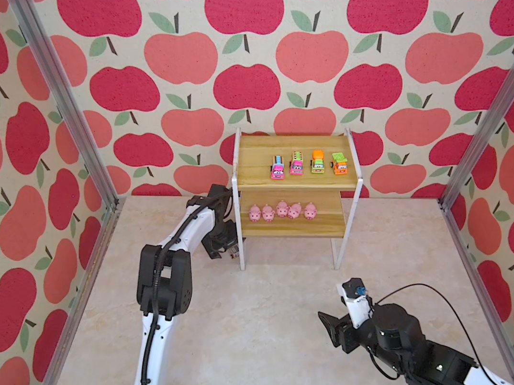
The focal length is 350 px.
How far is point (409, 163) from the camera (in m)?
1.173
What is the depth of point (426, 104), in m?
1.011
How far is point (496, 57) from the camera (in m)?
0.898
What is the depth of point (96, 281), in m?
1.042
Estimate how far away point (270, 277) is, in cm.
104.1
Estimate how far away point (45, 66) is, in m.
0.878
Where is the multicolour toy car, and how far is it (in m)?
(339, 163), 0.812 m
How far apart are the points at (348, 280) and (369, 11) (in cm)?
65.4
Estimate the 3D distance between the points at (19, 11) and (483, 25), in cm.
107.7
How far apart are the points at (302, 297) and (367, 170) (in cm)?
49.4
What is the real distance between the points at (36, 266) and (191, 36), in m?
0.685
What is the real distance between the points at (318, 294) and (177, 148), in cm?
62.5
